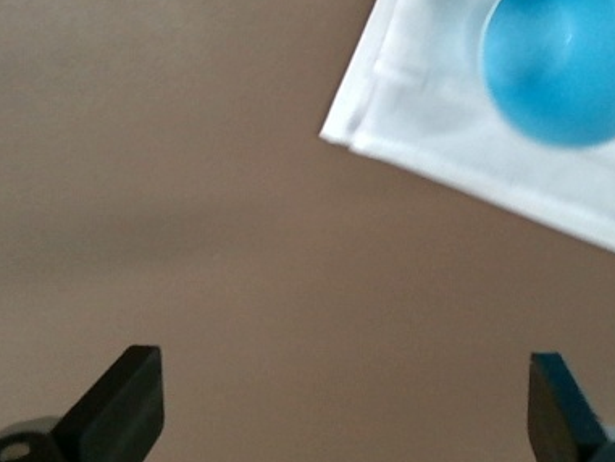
How far up or down in the gripper frame must the TCP shift to be aligned with the blue cup? Reply in plain English.
In the wrist view, the vertical jog that puts the tool tip in line with the blue cup is 104 mm up.
Would a 300 mm advance of the TCP along its approach vector fall short of the blue cup? True or false?
false
Side of the blue cup with respect to the end effector: left or right? Reply in plain English.
In this image, the blue cup sits on the gripper's right.
